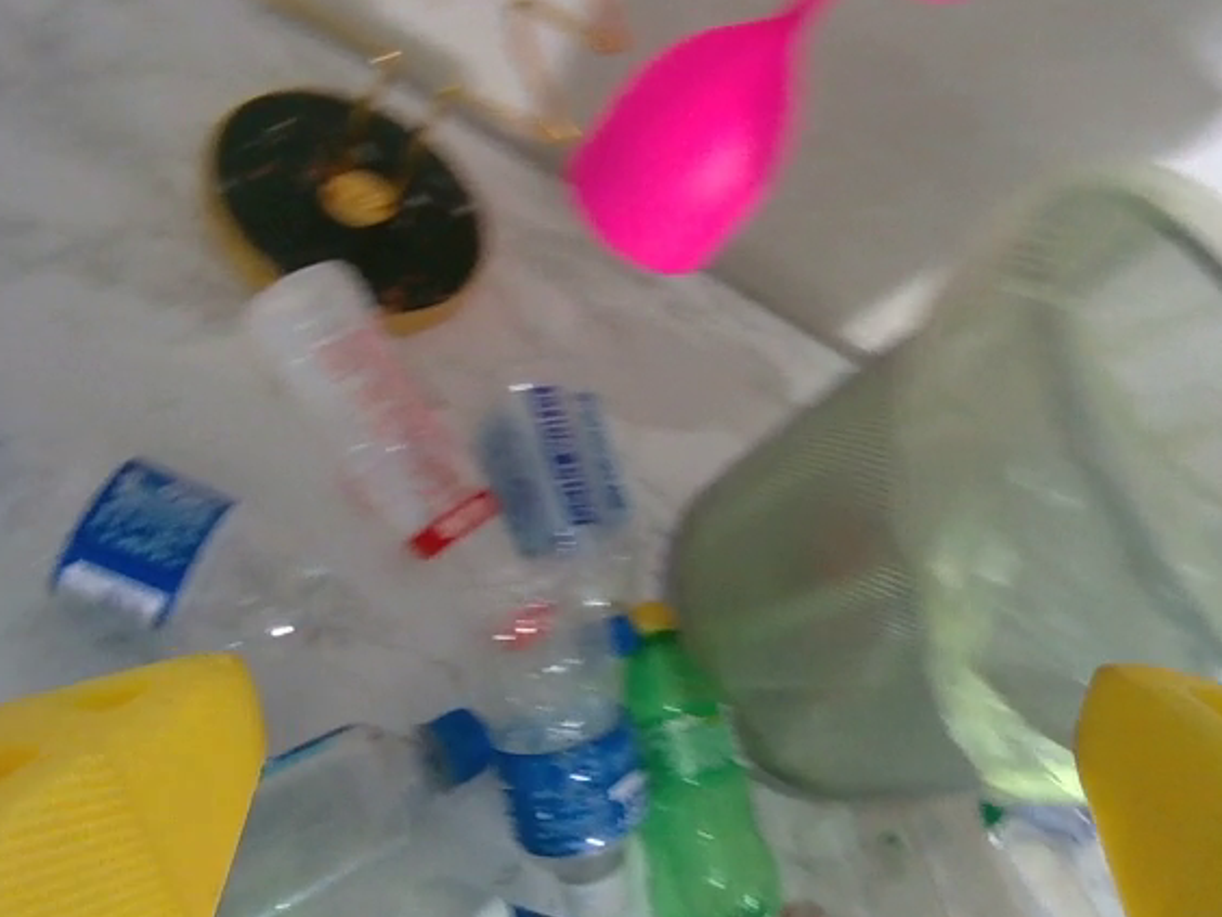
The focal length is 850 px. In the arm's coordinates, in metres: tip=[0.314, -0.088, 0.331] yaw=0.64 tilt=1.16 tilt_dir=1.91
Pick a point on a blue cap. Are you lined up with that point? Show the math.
Blue cap: pixel (458, 746)
Going straight down, the gripper lands at: (197, 871)
Gap right in the picture ≈ 0.082 m
Gap up in the picture ≈ 0.050 m
Picture right, in the arm's axes = (cos(yaw), sin(yaw)) = (cos(0.64), sin(0.64)) = (0.802, 0.597)
Picture up, in the arm's axes = (-sin(yaw), cos(yaw)) = (-0.597, 0.802)
Move = gap right · picture right + gap up · picture up = 0.082 · (0.802, 0.597) + 0.050 · (-0.597, 0.802) = (0.036, 0.089) m
Goal = tip + move = (0.314, -0.088) + (0.036, 0.089) = (0.350, 0.001) m
Length of the move = √(0.036² + 0.089²) = 0.096 m
Lined up (within 0.02 m)? 0.096 ≥ 0.02, so no
